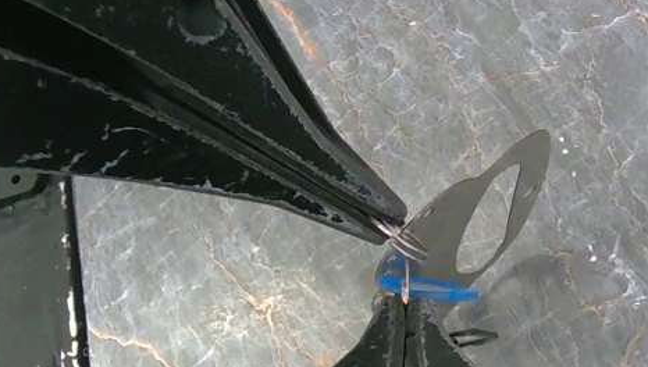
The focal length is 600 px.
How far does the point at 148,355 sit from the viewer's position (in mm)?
348

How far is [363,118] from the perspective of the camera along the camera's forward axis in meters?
0.357

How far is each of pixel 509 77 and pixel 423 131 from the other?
0.058 metres

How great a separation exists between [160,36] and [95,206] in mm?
313

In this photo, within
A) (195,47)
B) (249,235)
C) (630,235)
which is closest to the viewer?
(195,47)

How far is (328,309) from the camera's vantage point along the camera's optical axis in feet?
1.067

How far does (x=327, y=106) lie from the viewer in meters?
0.367

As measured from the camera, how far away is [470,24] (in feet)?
1.171

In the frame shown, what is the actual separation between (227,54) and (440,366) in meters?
0.065

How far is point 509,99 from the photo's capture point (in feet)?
1.096

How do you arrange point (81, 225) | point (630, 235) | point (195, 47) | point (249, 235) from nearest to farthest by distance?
point (195, 47), point (630, 235), point (249, 235), point (81, 225)

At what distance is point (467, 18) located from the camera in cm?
35.9

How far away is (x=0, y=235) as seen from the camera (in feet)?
1.316

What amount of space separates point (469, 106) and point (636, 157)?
9.6 cm

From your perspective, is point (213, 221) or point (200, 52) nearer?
point (200, 52)

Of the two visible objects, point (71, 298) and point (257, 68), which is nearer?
point (257, 68)

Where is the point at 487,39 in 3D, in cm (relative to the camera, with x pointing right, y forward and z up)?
(9.6, 35.1, 8.4)

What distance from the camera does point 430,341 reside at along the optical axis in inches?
4.22

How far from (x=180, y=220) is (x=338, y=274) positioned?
104 millimetres

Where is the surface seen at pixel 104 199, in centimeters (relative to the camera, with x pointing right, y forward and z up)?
(-13.2, 39.2, -1.1)

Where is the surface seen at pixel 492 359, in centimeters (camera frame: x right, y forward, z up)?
(8.6, 29.0, -8.9)

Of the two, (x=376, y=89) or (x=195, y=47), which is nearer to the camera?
(x=195, y=47)

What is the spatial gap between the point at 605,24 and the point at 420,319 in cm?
28.0
